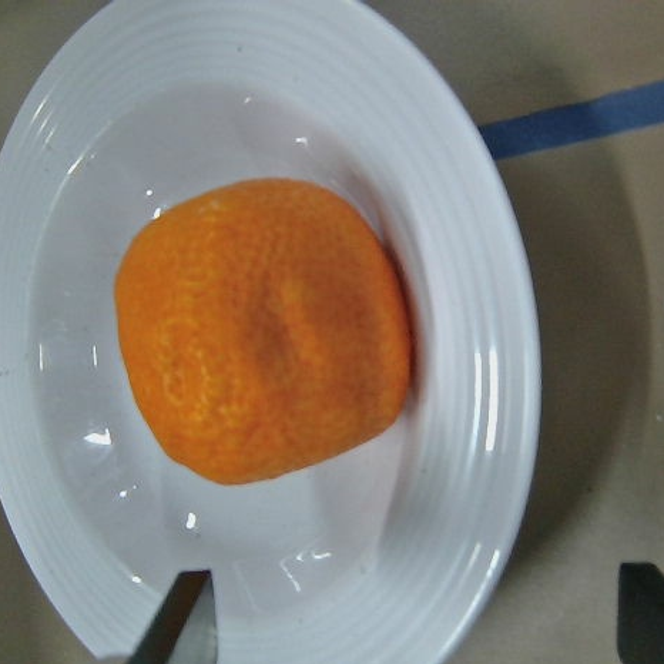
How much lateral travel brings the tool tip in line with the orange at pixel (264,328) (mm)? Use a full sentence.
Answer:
Taken left-right from the claw, the orange at pixel (264,328) is located 32 mm left.
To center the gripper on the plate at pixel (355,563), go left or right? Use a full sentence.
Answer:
Horizontally, the plate at pixel (355,563) is offset from the gripper to the left.
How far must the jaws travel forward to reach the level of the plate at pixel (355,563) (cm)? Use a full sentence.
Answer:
Depth-wise, along the approach, the plate at pixel (355,563) lies in front of the fingers by 2.3 cm.
